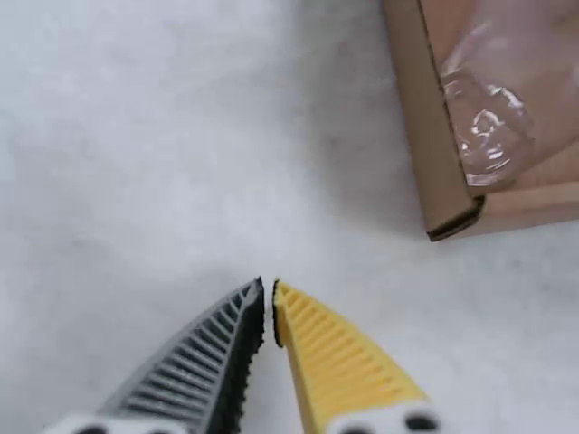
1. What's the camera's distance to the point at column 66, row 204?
about 6.2 inches
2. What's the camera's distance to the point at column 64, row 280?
about 6.1 inches
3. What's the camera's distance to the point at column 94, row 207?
about 6.2 inches
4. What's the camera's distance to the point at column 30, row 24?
about 6.8 inches
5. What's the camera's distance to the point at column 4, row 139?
about 6.4 inches
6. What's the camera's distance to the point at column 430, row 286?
about 5.7 inches
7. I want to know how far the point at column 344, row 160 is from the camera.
about 6.0 inches
